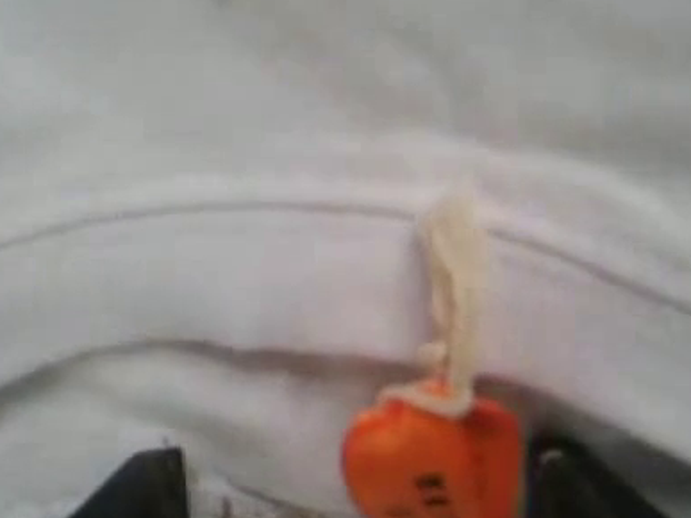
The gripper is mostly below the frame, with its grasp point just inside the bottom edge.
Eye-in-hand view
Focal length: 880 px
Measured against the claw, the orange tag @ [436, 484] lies right.
